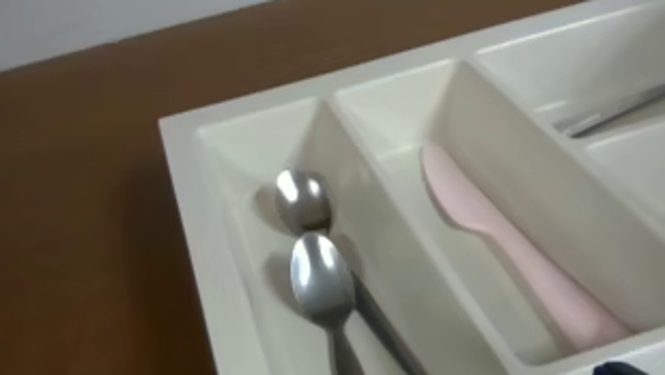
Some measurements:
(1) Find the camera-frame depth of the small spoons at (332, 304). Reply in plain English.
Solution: The small spoons at (332, 304) lie at roughly 0.316 meters from the camera.
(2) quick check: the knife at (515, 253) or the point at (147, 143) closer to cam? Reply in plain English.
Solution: From the camera's viewpoint, the closer of the knife at (515, 253) and the point at (147, 143) is the knife at (515, 253).
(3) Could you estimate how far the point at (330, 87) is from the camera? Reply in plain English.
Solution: The distance from the camera to the point at (330, 87) comes out to 0.390 meters.
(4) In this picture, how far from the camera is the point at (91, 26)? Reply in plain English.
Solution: The depth at the point at (91, 26) is 0.579 meters.
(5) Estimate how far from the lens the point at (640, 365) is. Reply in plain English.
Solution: The range from the camera to the point at (640, 365) is 0.239 meters.
